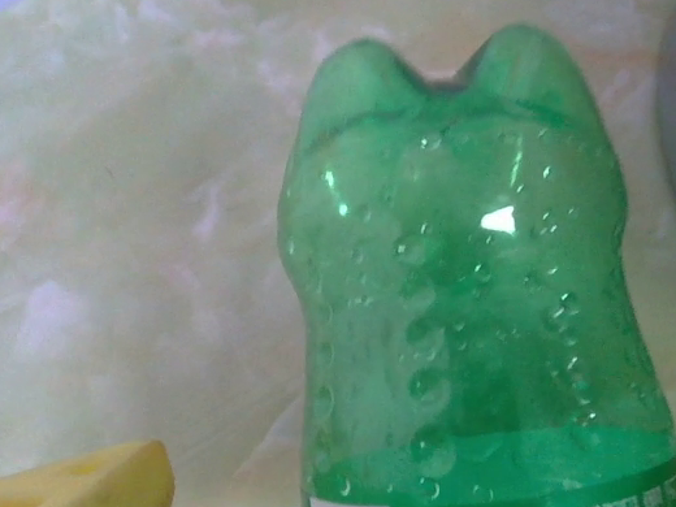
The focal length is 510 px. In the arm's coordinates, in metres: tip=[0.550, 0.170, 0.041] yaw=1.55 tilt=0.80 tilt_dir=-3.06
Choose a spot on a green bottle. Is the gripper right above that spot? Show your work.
Green bottle: at (546, 450)
Going straight down, the gripper lands at: (411, 460)
Error right in the image ≈ 0.021 m
Error up in the image ≈ 0.001 m
Image right, in the arm's axes = (cos(yaw), sin(yaw)) = (cos(1.55), sin(1.55)) = (0.021, 1.000)
Image up, in the arm's axes = (-sin(yaw), cos(yaw)) = (-1.000, 0.021)
Move = error right · image right + error up · image up = 0.021 · (0.021, 1.000) + 0.001 · (-1.000, 0.021) = (-0.001, 0.021) m
Goal = tip + move = (0.550, 0.170) + (-0.001, 0.021) = (0.549, 0.191) m
Length of the move = √((-0.001)² + 0.021²) = 0.021 m
Lined up (within 0.02 m)? 0.021 ≥ 0.02, so no
